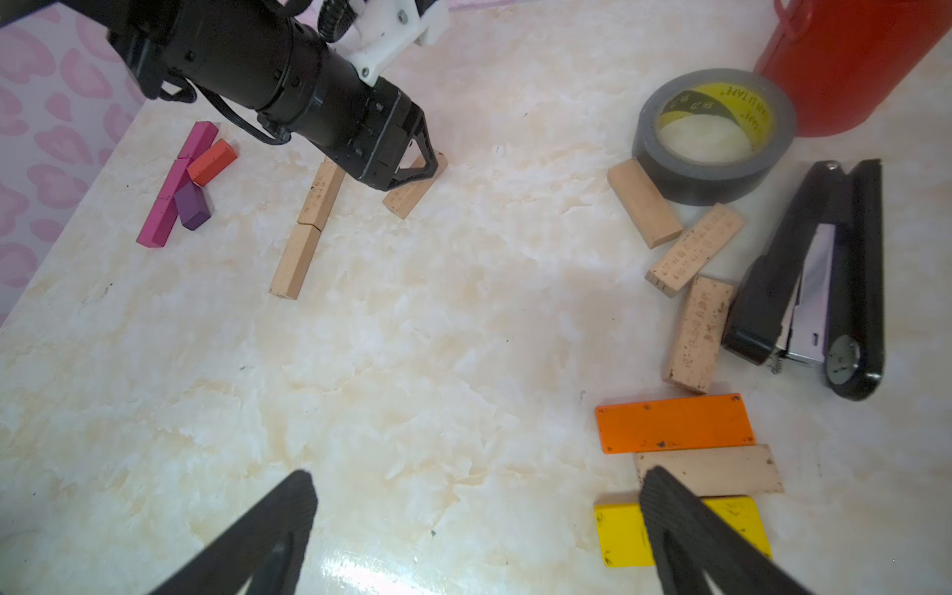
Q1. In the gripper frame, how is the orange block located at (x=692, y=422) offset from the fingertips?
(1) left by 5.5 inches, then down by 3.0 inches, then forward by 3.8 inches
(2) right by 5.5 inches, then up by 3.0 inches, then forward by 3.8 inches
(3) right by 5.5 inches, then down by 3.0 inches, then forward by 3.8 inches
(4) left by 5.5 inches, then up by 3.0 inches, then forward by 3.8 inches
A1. (3) right by 5.5 inches, then down by 3.0 inches, then forward by 3.8 inches

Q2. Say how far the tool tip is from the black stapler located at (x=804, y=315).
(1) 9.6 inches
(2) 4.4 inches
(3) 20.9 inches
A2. (1) 9.6 inches

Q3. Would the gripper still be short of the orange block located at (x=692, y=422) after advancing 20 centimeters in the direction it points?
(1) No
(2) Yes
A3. (1) No

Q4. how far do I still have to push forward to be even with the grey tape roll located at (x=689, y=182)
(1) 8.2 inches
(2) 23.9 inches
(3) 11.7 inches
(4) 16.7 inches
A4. (1) 8.2 inches

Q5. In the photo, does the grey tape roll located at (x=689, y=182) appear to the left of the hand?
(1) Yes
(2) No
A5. (2) No

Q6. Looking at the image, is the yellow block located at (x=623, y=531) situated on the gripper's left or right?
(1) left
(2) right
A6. (2) right

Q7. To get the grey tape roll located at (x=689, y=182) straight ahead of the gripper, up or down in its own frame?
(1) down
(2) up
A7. (2) up

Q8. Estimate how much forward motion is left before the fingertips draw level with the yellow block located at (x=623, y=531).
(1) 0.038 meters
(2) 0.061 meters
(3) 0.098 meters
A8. (2) 0.061 meters

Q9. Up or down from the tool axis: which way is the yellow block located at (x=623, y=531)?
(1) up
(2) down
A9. (2) down

